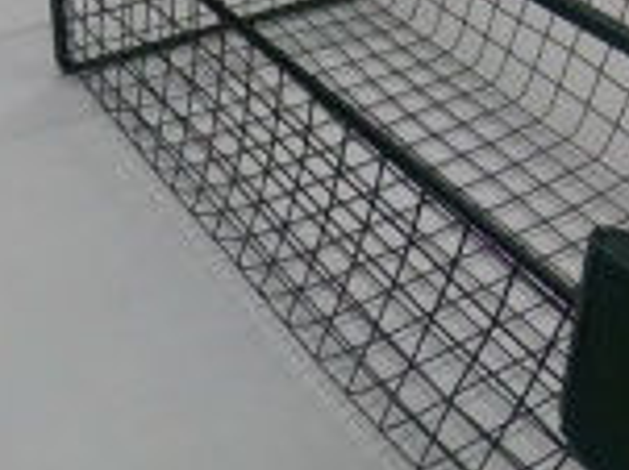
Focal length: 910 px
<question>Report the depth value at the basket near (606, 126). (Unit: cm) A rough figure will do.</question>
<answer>35</answer>
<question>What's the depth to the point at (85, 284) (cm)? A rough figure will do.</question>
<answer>26</answer>
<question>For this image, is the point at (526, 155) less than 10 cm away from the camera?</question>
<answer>no</answer>
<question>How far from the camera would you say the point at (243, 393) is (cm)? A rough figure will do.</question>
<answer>23</answer>
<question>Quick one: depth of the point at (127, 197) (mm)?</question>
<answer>289</answer>
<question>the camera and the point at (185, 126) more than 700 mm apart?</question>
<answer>no</answer>
